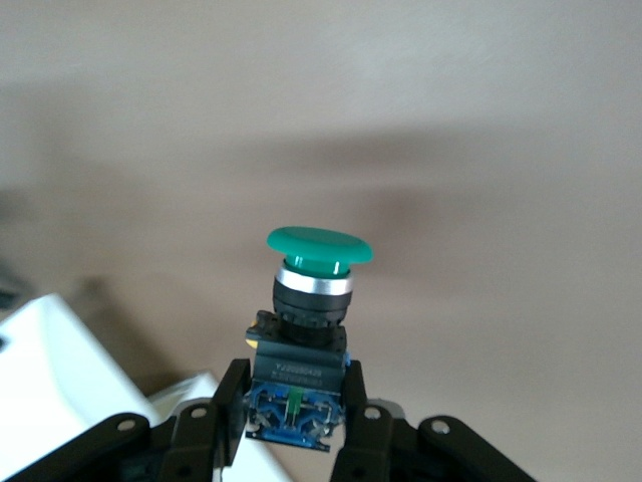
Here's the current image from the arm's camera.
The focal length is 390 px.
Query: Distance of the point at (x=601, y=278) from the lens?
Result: 33.5 centimetres.
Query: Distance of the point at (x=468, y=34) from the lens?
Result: 29.0 centimetres.
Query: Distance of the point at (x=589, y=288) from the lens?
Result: 34.0 centimetres.
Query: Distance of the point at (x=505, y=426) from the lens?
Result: 40.4 centimetres.
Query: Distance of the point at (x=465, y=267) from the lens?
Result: 35.2 centimetres.
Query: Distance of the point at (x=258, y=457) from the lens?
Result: 45.8 centimetres.
